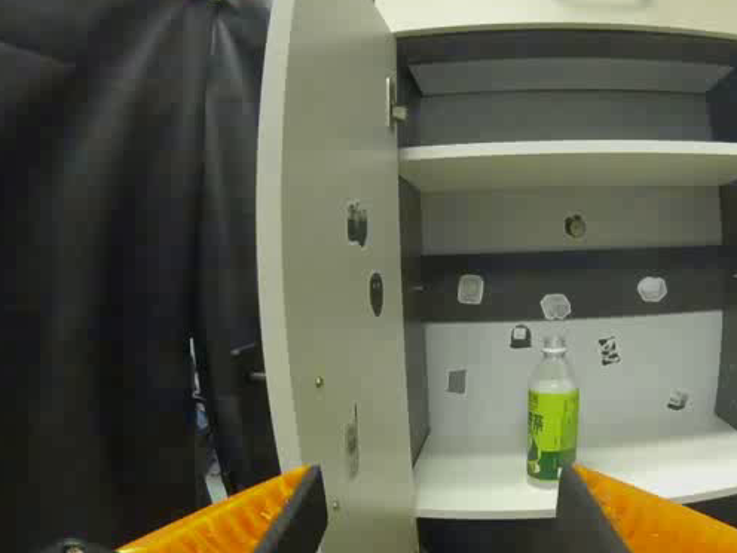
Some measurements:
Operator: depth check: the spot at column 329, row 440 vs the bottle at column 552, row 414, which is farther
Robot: bottle at column 552, row 414
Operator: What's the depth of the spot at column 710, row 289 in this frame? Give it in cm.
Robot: 59.6
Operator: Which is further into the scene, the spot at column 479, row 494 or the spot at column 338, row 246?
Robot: spot at column 479, row 494
